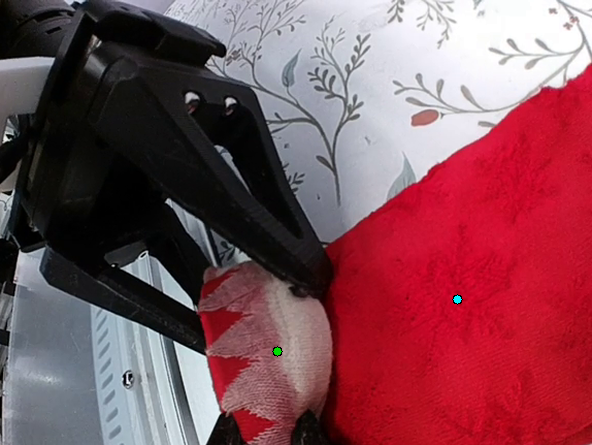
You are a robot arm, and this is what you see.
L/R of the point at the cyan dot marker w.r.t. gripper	right
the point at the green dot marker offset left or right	2 millimeters to the right
